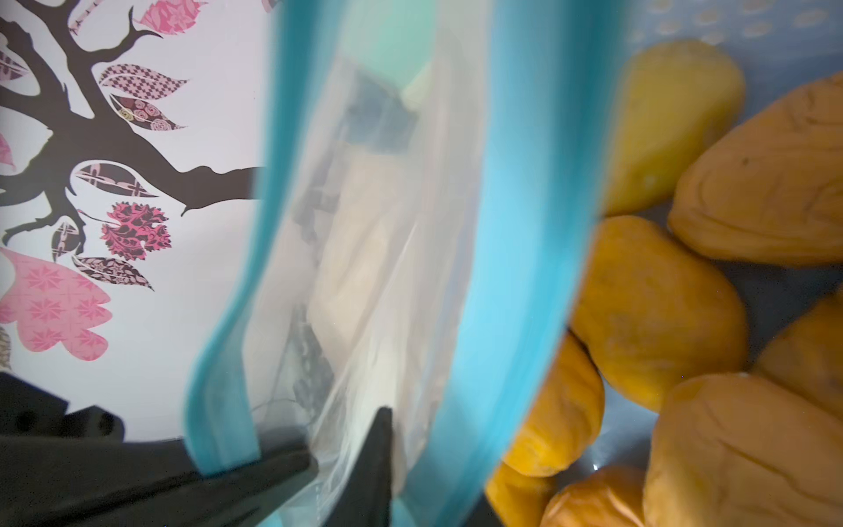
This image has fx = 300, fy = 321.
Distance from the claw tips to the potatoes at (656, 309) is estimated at 0.108 meters.
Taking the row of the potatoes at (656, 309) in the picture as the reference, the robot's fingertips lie below it.
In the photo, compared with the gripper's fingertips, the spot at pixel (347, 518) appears lower.
